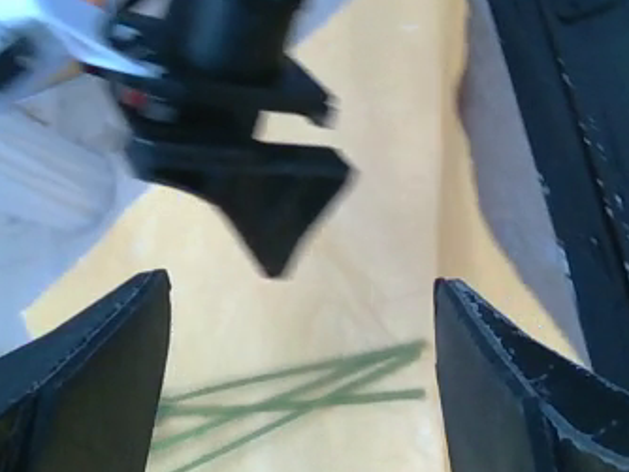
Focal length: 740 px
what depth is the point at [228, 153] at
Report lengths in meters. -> 0.296 metres
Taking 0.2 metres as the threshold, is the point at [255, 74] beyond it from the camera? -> yes
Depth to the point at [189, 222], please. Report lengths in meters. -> 0.676 metres
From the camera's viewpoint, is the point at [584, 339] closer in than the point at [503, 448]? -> no
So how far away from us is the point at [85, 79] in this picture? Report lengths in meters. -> 0.785 metres
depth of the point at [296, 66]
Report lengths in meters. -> 0.332 metres
